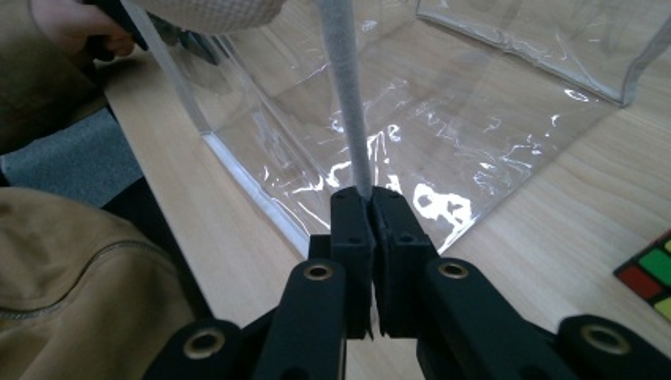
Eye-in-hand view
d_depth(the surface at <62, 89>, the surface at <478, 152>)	3.4 inches
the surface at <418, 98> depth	11.3 inches
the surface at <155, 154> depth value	11.1 inches
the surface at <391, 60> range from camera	12.7 inches
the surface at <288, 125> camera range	11.3 inches
